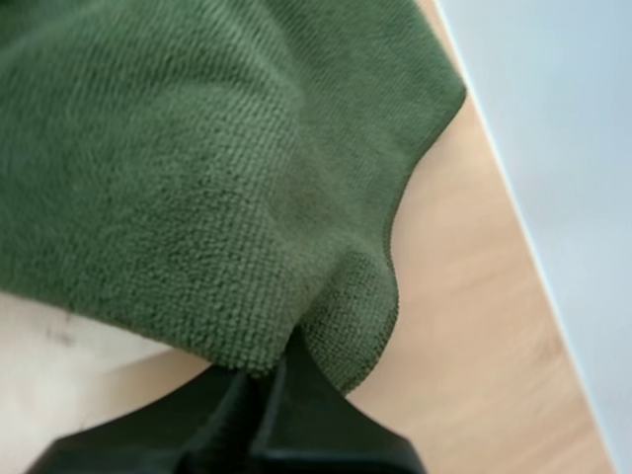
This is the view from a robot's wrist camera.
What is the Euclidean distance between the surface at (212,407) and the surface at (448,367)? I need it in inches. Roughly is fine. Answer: Estimated: 7in.
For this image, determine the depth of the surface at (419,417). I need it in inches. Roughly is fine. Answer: I'd estimate 8in.
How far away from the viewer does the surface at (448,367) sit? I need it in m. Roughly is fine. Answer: 0.20m from the camera.
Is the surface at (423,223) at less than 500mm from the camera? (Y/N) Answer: Y
